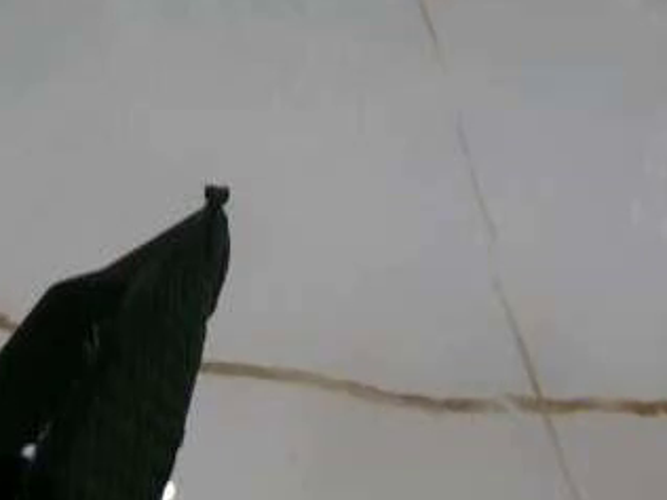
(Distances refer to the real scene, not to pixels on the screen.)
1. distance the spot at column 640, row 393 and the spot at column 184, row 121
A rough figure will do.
248 millimetres
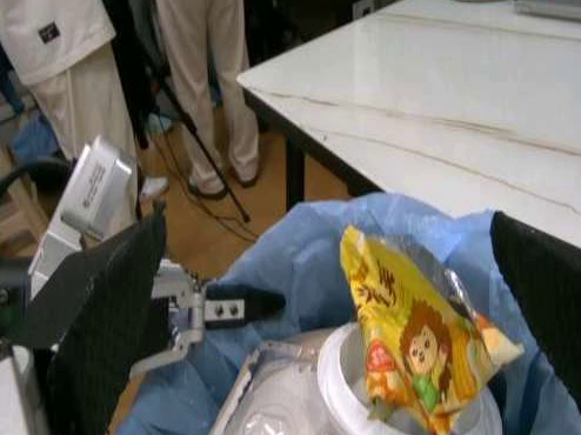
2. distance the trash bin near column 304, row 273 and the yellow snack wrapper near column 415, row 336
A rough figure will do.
103 millimetres
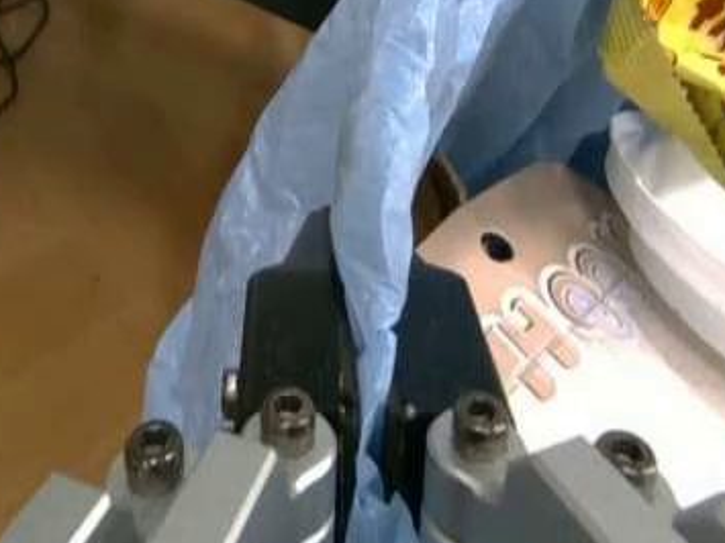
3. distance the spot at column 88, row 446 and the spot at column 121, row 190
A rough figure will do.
366 millimetres
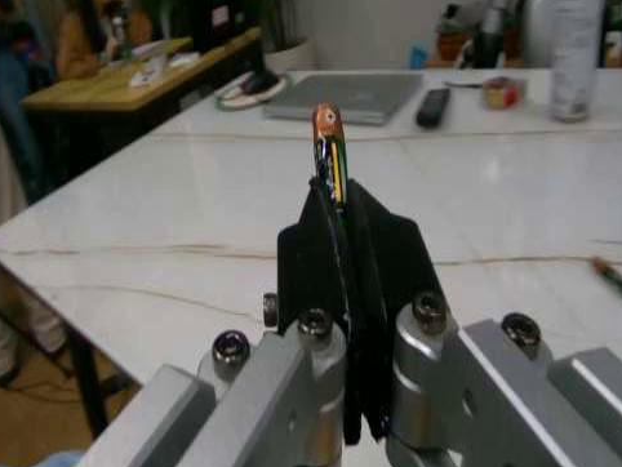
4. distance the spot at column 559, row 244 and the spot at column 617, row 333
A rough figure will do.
107 millimetres
